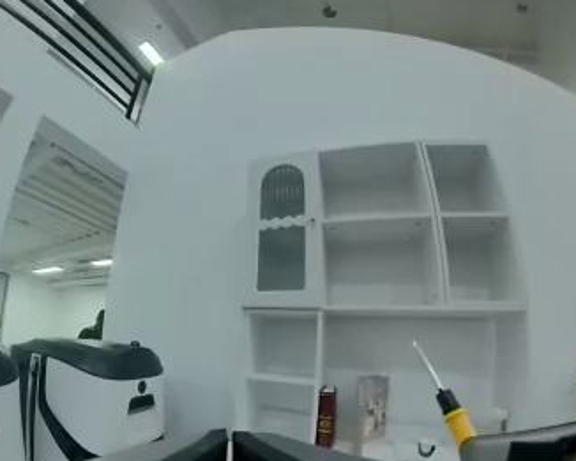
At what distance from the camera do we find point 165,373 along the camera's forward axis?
1.204 metres

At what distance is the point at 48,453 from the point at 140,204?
1.634 meters

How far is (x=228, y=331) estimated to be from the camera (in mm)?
1209

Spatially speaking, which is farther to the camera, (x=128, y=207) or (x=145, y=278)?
(x=128, y=207)

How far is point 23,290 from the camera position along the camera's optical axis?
4412 mm

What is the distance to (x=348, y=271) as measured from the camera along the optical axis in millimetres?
1187

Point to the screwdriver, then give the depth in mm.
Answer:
(442, 403), 174 mm

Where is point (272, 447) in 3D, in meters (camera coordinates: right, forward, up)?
(-0.002, 0.075, -0.076)

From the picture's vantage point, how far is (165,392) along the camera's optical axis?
1.156 metres

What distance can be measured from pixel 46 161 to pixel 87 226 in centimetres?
178.1

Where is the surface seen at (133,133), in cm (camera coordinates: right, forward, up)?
(-126.5, 207.3, 90.0)

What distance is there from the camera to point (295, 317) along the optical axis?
3.496ft

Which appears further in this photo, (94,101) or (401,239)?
(94,101)

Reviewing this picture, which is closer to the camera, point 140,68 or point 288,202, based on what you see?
point 288,202

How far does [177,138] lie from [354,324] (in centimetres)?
172.7

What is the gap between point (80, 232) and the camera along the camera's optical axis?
129.60 inches

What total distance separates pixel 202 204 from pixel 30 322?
21.303 ft

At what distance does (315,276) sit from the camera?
3.132 ft
